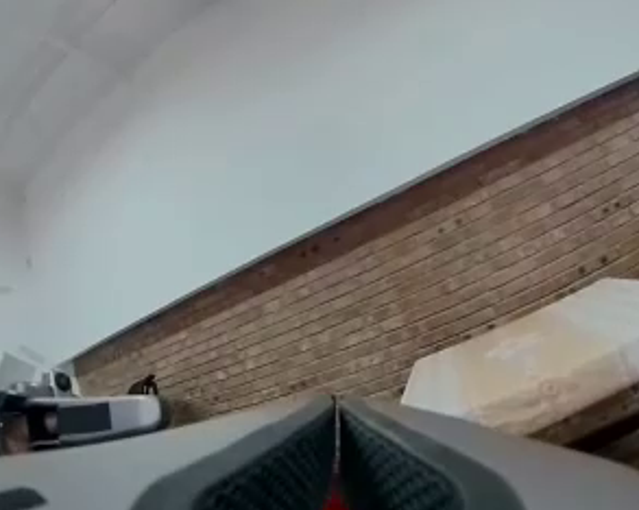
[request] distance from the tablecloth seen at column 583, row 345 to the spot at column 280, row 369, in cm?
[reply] 136 cm
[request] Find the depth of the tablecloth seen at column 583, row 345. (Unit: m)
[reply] 0.62 m
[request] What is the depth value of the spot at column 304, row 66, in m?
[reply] 1.51 m
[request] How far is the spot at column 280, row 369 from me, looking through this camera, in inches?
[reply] 65 in
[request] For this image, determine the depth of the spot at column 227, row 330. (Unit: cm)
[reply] 178 cm
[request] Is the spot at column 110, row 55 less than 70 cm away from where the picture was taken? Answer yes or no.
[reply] No
